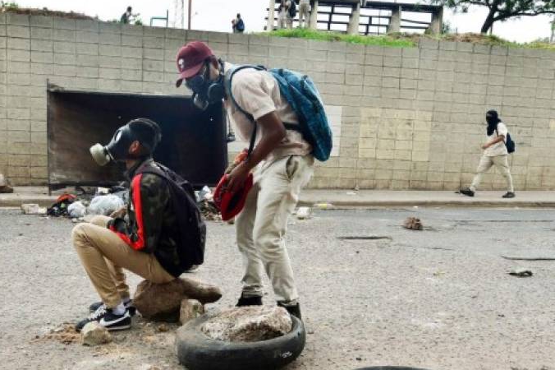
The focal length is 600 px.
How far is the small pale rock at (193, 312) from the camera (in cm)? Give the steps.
Edges: (185, 299), (185, 323)
Actual size ≈ 15.3 cm
Apparent size = 323 − 299 = 24 px
Depth = focal length × actual size / apparent size = 600 × 15.3 / 24 = 382.5 cm
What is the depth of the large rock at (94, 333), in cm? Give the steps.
Edges: (80, 334), (111, 335)
Actual size ≈ 17.7 cm
Apparent size = √((111 − 80)² + (335 − 334)²) = 31 px
Depth = focal length × actual size / apparent size = 600 × 17.7 / 31 = 342.6 cm
